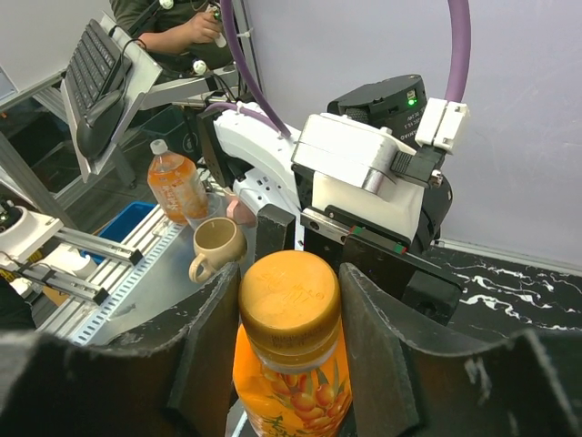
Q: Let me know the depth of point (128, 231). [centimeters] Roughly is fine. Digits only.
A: 147
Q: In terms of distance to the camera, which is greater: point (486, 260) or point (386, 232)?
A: point (486, 260)
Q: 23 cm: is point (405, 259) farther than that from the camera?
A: no
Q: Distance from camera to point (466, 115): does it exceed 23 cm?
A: no
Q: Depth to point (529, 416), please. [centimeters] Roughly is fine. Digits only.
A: 3
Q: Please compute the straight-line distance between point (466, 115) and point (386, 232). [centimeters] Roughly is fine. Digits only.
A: 6
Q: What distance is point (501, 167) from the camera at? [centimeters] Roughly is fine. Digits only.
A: 60
